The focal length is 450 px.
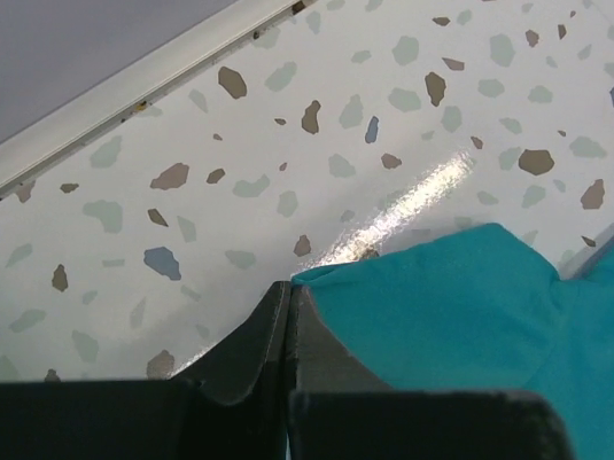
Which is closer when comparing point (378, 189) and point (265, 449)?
point (265, 449)

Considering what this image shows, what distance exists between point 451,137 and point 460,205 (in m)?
0.039

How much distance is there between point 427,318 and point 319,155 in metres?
0.100

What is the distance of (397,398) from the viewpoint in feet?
0.108

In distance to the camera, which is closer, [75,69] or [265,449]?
[265,449]

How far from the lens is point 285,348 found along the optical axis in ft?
0.302

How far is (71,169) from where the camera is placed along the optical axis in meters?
0.226

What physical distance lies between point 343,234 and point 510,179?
10.0 centimetres

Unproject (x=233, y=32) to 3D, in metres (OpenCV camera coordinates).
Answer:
(-0.041, -0.110, 0.245)

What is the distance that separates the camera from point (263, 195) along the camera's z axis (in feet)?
0.763

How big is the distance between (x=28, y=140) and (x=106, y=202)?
0.051m

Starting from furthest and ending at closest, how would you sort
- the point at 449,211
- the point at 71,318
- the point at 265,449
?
the point at 449,211, the point at 71,318, the point at 265,449

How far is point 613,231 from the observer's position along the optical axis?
0.806 feet

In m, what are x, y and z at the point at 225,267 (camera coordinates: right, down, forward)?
(-0.041, 0.019, 0.225)

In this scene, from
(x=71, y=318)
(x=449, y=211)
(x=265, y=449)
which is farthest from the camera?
(x=449, y=211)

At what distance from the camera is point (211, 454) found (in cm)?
4.6

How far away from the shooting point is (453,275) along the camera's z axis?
8.73 inches

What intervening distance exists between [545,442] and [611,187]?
0.893ft

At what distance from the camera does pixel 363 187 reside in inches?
9.36

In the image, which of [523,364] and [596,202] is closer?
[523,364]

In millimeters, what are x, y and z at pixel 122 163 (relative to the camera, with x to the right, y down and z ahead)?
(-94, -34, 229)

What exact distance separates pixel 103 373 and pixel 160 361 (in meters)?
0.026

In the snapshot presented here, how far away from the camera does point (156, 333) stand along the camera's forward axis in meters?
0.217
